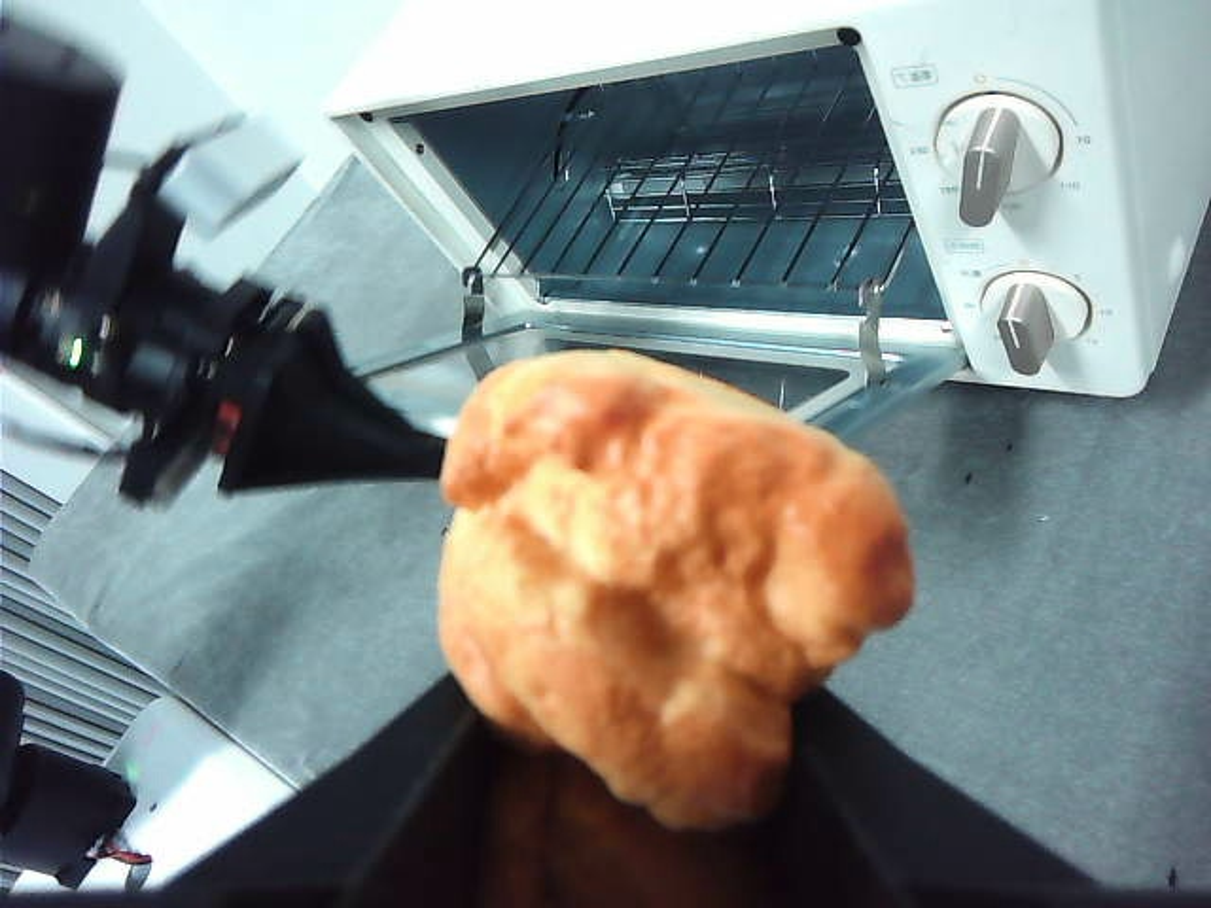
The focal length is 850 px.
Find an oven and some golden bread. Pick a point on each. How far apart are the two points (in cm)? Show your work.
Oven: at (1136, 227), depth ≈ 27.0 cm
Golden bread: at (663, 557), depth ≈ 7.9 cm
Offset in the image plane ≈ 17.8 cm
Depth offset = 27.0 - 7.9 = 19.1 cm
Straight-line distance = √(offset in the image plane² + depth offset²) = √(17.8² + 19.1²) = 26.1 cm
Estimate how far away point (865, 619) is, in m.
0.08
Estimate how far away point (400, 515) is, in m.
0.55
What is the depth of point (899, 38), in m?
0.24
